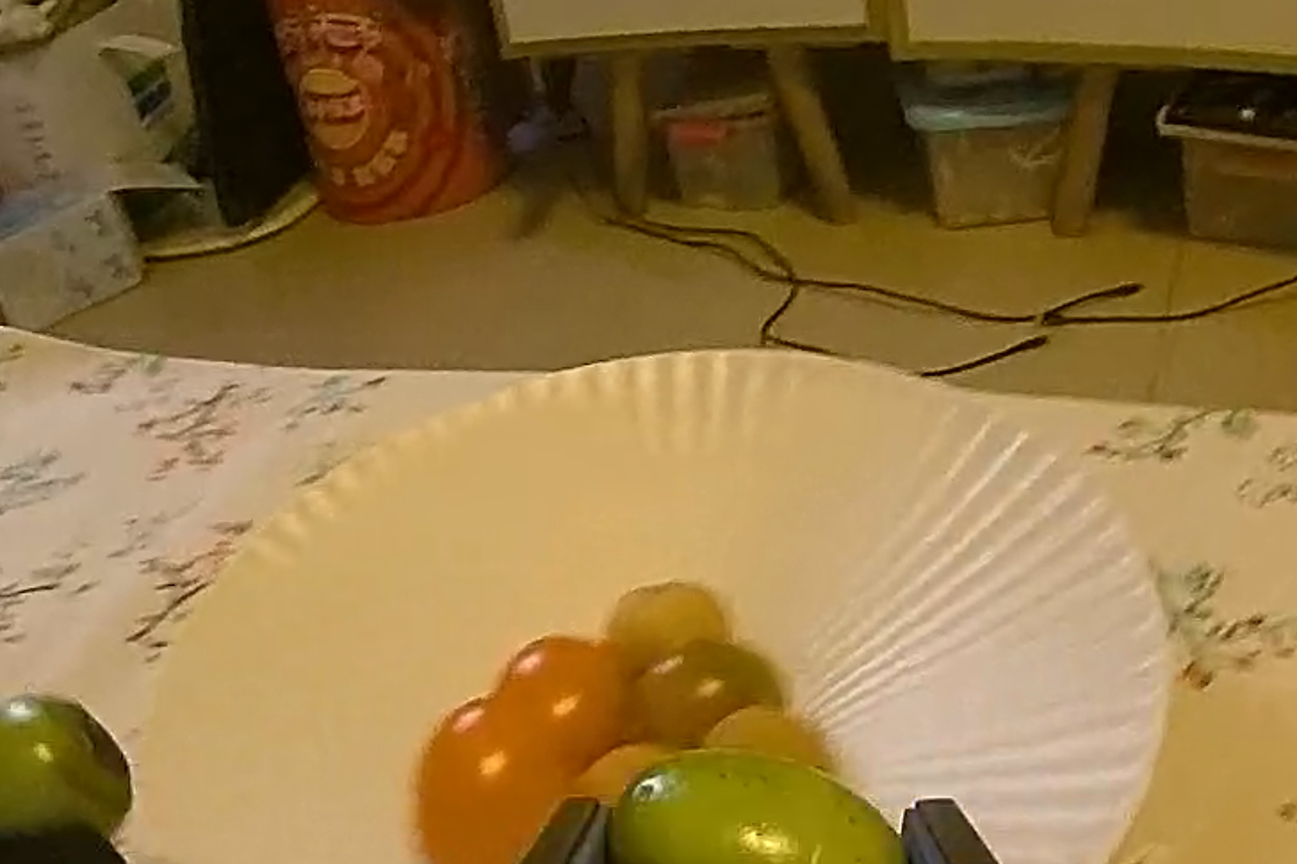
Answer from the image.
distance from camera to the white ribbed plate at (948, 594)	288 millimeters
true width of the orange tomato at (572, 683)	28 millimeters
